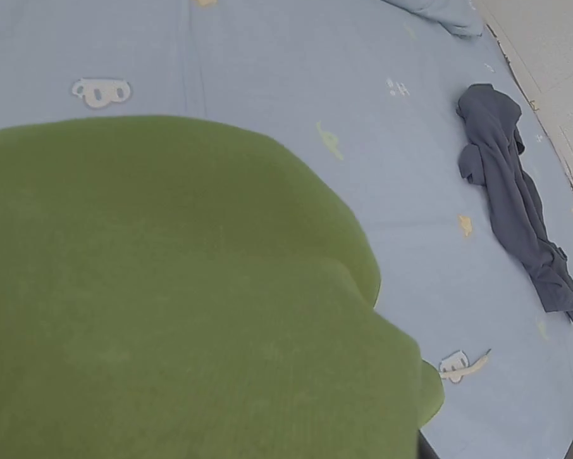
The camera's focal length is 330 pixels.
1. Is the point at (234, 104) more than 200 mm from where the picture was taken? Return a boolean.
True
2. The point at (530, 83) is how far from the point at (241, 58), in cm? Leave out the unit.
104.9
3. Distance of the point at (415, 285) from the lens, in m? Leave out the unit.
0.335
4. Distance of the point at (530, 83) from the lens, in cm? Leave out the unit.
86.1
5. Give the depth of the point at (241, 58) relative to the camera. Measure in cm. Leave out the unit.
35.4
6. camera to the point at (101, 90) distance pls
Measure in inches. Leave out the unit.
10.7
